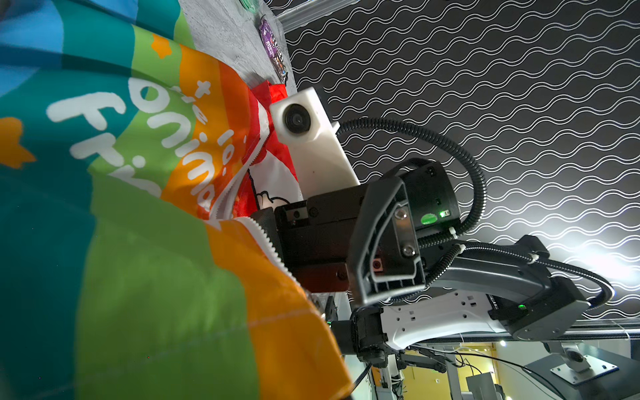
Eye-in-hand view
1. Work out how far pixel (x=540, y=45) is from the camera's viewpoint.
53.8cm
2. Work out how far pixel (x=99, y=112) is from the camera's viewpoint.
10.7cm
3. Work out how far pixel (x=408, y=21) is from the camera's viewpoint.
60.3cm
4. Work out how far pixel (x=178, y=178) is from the camera's viewpoint.
15.5cm
5. Work out how far pixel (x=399, y=212) is from the camera's viewpoint.
13.0cm
6. Work out how far pixel (x=518, y=279) is from the camera's viewpoint.
27.9cm
7. Checking: how far is pixel (x=318, y=375) from my camera right now?
6.3cm
